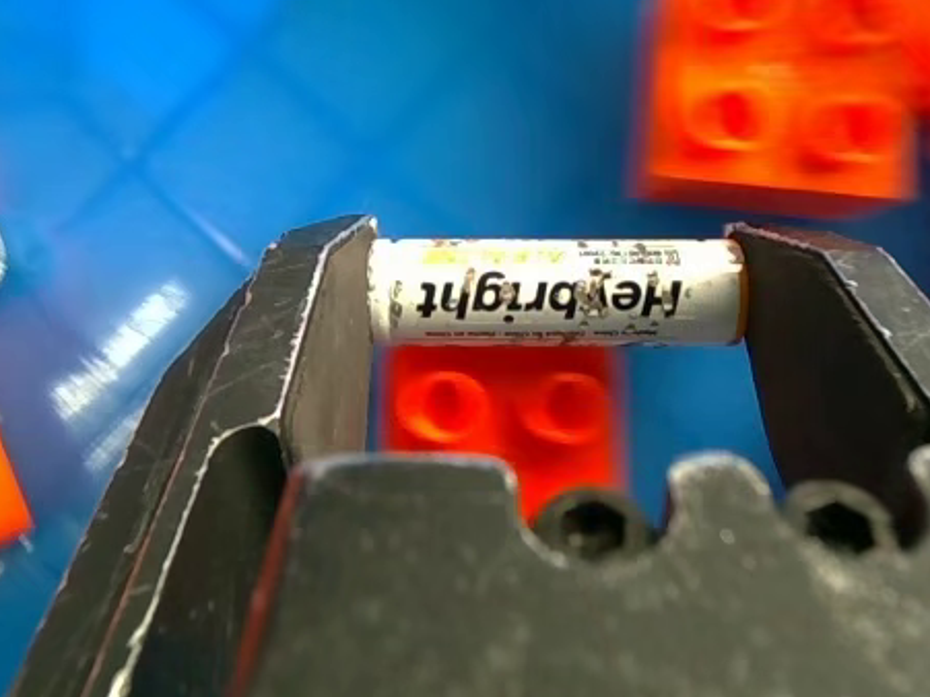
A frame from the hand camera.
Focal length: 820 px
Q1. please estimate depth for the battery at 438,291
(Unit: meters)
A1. 0.10 m.

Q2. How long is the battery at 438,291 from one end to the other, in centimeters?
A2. 5 cm.

